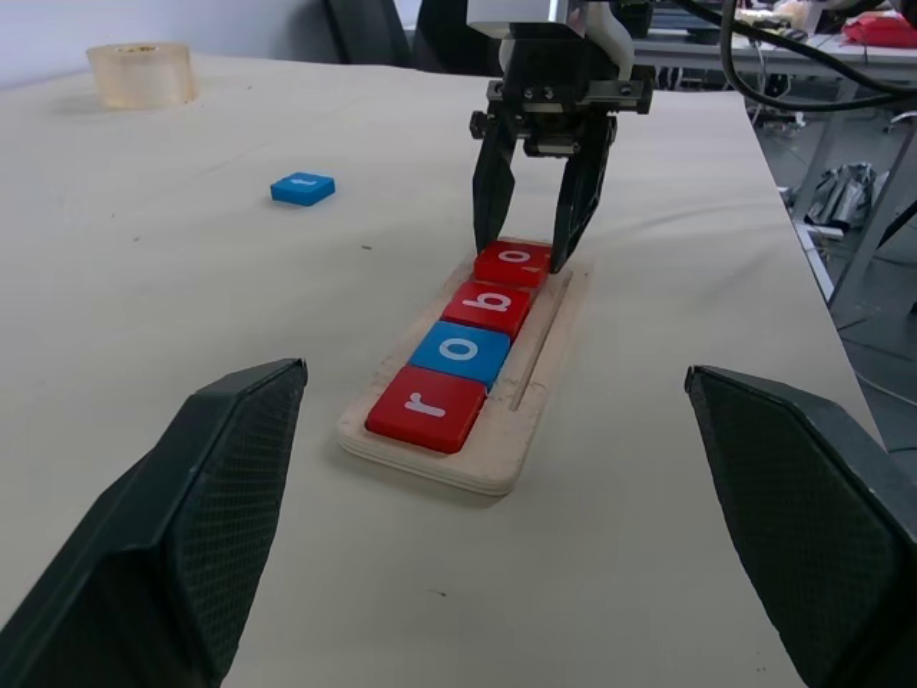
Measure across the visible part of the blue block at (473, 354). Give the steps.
True size ≈ 3.1 cm
Endpoints: (424, 339), (502, 363)
Size in the image = √((502 − 424)² + (363 − 339)²) = 82 px
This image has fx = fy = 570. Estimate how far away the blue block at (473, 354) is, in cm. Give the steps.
Distance = focal length × true size / size in the image = 570 × 3.1 / 82 = 21.5 cm
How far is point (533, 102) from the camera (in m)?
0.254
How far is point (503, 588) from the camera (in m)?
0.141
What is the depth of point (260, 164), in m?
0.416
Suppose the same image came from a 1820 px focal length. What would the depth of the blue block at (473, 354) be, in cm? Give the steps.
Distance = focal length × true size / size in the image = 1820 × 3.1 / 82 = 68.8 cm
